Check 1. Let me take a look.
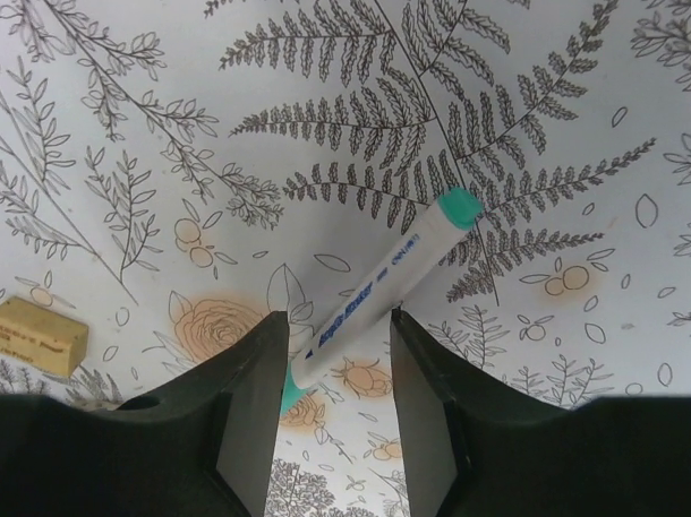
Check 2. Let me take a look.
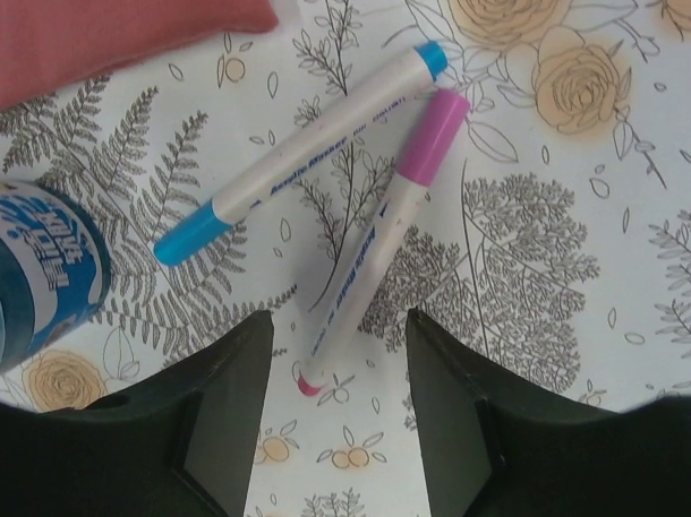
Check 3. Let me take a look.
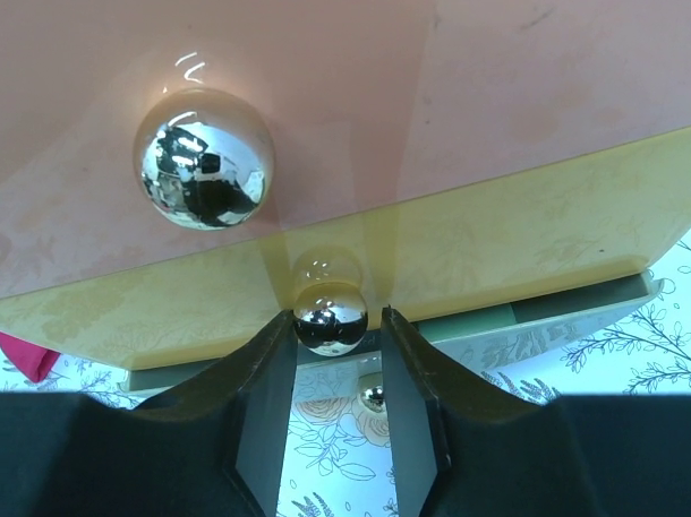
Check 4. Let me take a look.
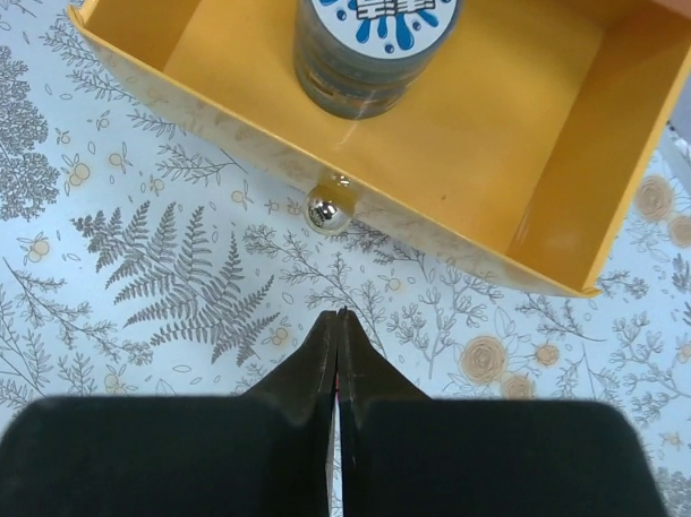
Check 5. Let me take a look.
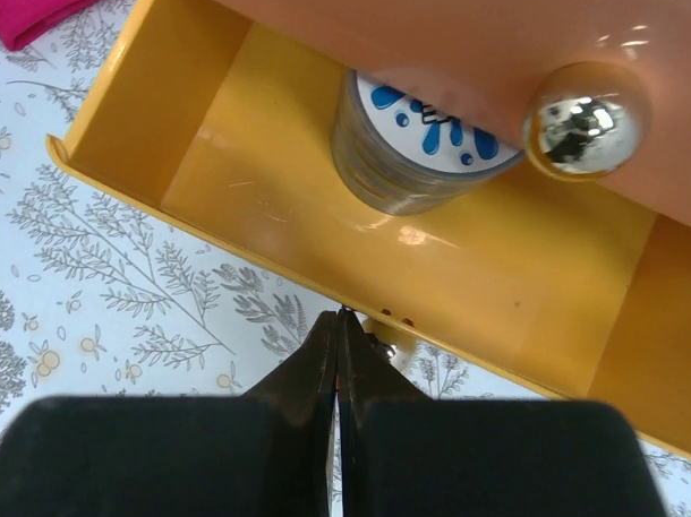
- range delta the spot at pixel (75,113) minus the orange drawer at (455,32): 187 millimetres
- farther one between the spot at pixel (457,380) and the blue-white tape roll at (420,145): the spot at pixel (457,380)
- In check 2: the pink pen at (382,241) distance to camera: 160 millimetres
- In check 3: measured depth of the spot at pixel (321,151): 92 millimetres
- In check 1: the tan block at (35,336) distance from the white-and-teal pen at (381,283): 135 millimetres
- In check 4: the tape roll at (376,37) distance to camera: 169 millimetres
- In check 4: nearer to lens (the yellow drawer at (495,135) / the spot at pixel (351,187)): the spot at pixel (351,187)
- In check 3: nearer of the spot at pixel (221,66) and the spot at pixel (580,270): the spot at pixel (221,66)
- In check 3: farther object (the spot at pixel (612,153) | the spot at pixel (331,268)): the spot at pixel (331,268)
